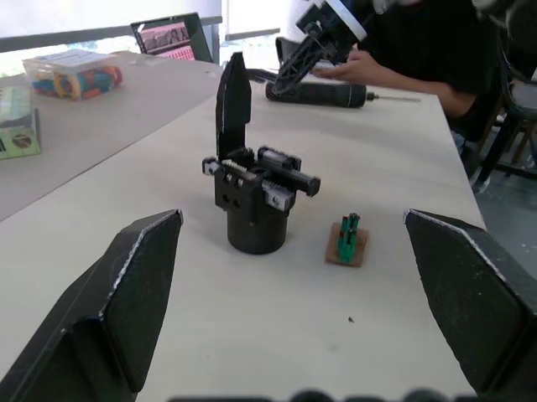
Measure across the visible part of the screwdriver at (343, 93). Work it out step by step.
True size: about 3.9 cm
Endpoints: (342, 106), (344, 84)
Size in pixels = sqrt((344 - 342)^2 + (106 - 84)^2) = 22 px
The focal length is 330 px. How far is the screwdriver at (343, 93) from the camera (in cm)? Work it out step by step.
Distance = focal length * true size / size in pixels = 330 * 3.9 / 22 = 58.5 cm
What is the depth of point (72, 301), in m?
0.06
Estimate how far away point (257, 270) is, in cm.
24.6
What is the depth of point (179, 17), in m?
1.05
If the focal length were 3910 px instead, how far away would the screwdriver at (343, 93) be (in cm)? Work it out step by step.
Distance = focal length * true size / size in pixels = 3910 * 3.9 / 22 = 693.1 cm
